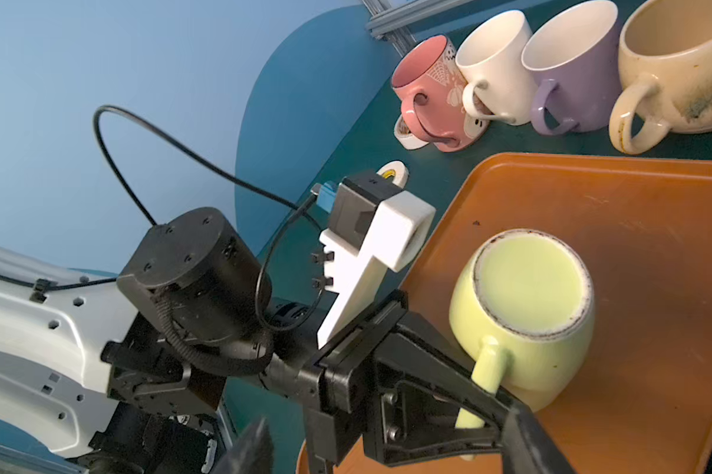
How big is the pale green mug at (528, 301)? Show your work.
Actual size ≈ 8.1 cm
Edge pixels: (491, 386), (556, 238)
Size in the image = √((556 - 491)² + (386 - 238)²) = 162 px
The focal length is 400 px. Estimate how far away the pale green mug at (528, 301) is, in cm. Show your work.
Distance = focal length · actual size / size in the image = 400 · 8.1 / 162 = 20.0 cm
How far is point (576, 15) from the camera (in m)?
0.398
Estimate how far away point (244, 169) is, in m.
0.753
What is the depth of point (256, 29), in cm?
72.7
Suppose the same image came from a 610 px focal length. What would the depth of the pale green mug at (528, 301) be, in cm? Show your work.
Distance = focal length · actual size / size in the image = 610 · 8.1 / 162 = 30.5 cm
